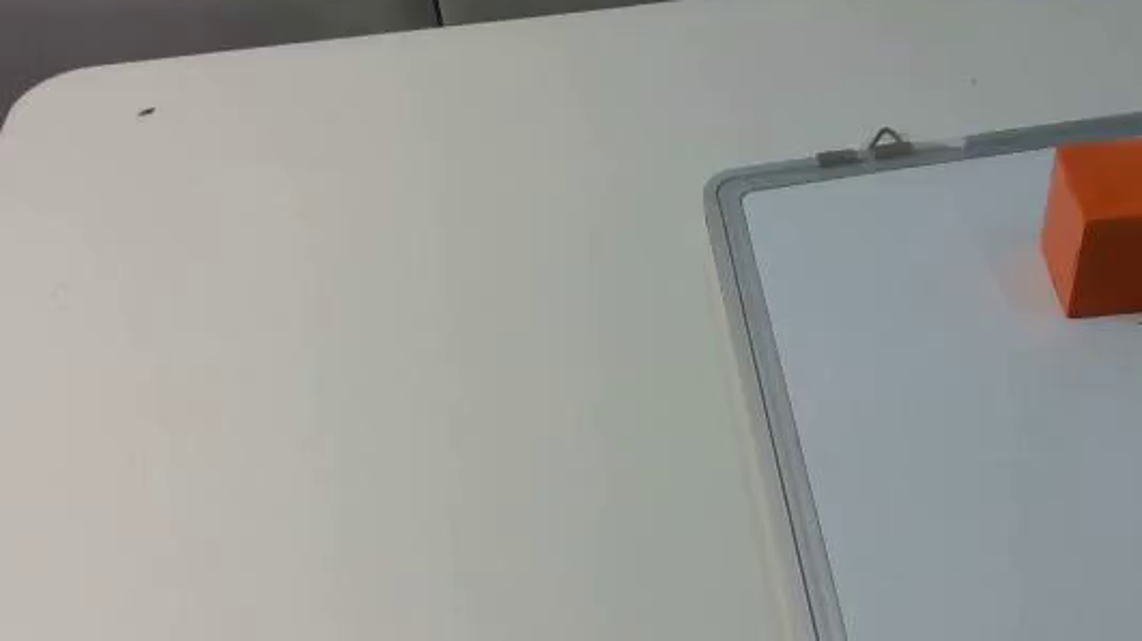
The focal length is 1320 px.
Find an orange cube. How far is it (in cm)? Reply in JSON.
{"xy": [1130, 207], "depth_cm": 49.8}
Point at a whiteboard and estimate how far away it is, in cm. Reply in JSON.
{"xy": [1087, 521], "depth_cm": 47.0}
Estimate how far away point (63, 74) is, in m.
0.734
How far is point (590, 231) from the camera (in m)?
0.610
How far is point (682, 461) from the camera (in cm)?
51.0
